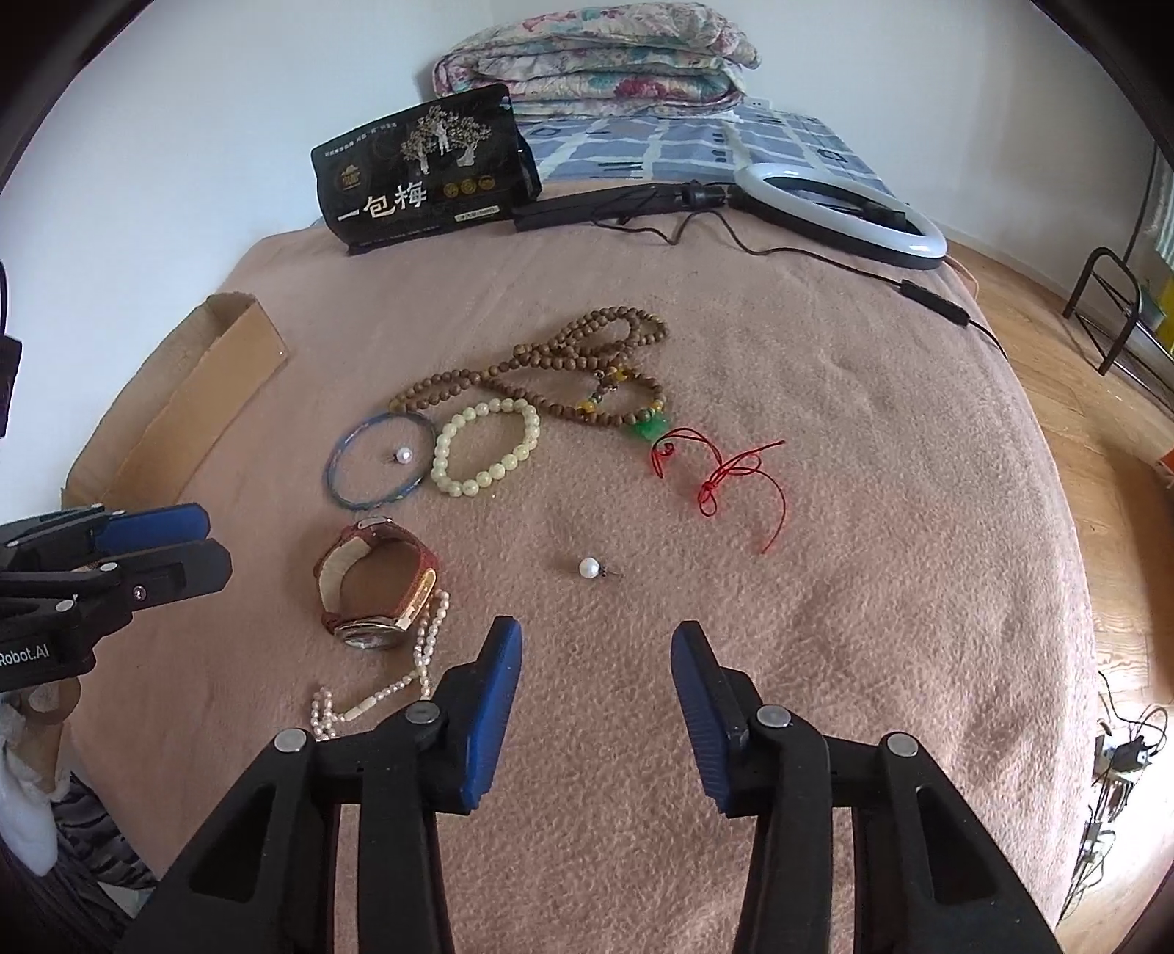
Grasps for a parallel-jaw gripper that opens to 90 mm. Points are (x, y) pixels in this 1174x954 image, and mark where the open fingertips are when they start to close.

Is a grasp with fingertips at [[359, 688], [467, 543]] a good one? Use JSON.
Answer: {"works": false, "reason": "slips"}

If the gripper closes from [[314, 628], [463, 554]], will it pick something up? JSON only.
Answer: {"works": true}

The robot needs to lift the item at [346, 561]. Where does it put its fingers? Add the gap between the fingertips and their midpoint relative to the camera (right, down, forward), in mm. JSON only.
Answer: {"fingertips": [[329, 658], [428, 520]], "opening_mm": 82, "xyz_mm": [-97, 36, 188]}

